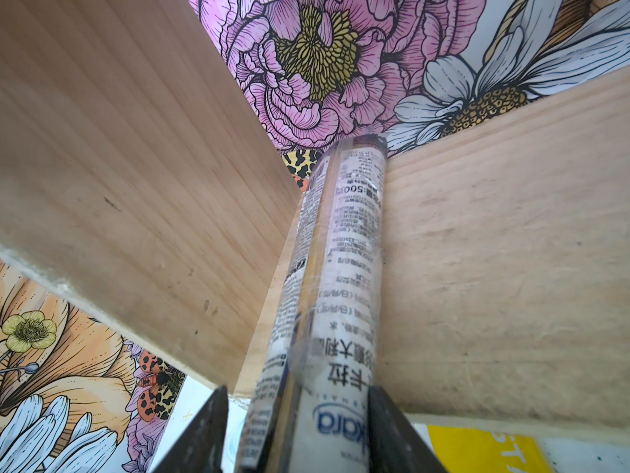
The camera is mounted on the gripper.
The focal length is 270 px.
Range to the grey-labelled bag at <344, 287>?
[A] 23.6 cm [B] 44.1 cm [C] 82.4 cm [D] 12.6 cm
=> D
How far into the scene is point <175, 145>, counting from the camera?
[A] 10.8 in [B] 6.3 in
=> B
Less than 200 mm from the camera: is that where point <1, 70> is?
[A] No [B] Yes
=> B
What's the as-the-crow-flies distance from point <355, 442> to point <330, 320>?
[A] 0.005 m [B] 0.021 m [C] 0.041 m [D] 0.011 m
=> C
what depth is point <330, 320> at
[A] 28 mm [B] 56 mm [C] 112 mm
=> C
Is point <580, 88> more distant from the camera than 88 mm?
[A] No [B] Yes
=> B
